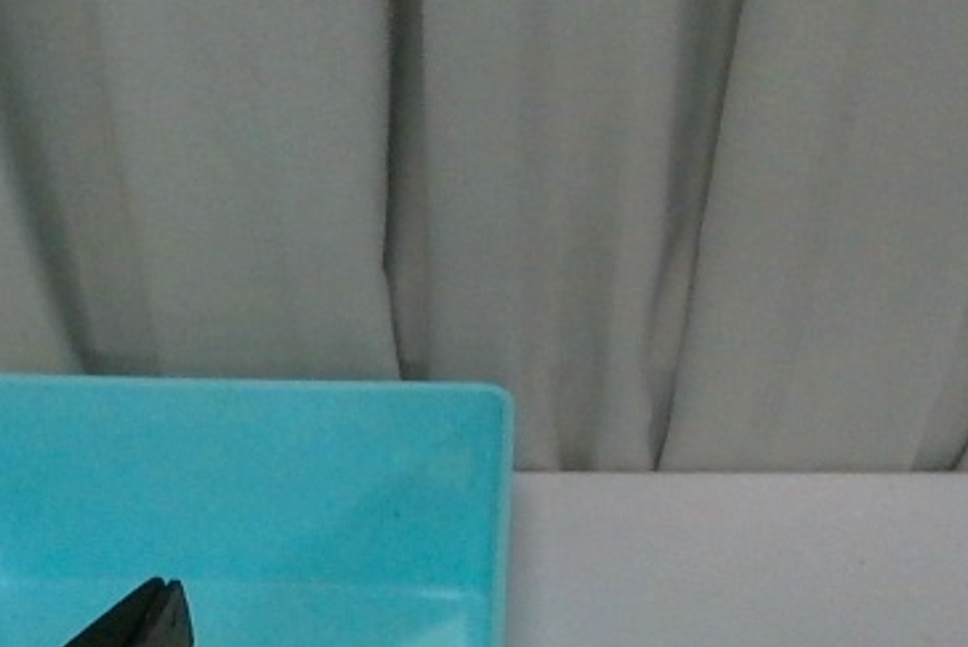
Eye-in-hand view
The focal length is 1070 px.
If we only count the gripper's forward direction, how far is the turquoise bin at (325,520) from the fingertips? Answer in inches. Round it. 11
left or right of the jaws: the turquoise bin left
